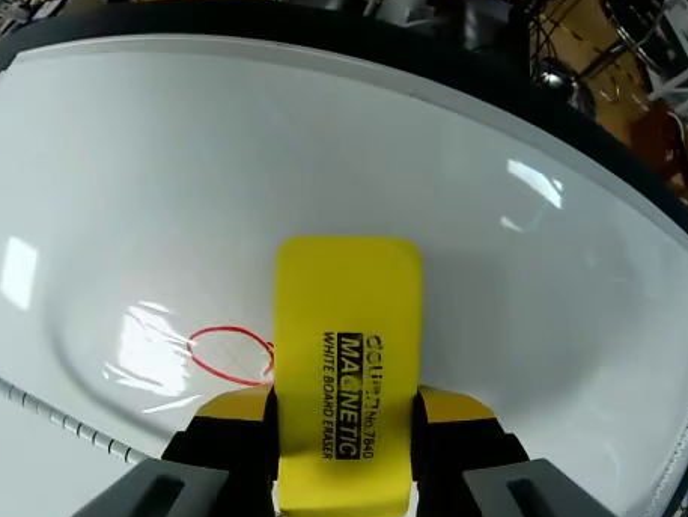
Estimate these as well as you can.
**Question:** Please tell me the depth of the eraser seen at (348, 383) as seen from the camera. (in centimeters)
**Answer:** 9.0

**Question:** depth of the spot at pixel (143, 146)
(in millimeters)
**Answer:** 136

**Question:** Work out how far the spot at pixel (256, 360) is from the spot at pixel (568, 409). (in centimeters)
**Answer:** 17.5

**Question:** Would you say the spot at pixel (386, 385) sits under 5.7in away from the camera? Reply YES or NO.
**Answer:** YES

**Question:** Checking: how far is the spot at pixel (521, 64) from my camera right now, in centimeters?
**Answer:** 64.3

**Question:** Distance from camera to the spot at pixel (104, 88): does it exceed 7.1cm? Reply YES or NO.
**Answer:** YES

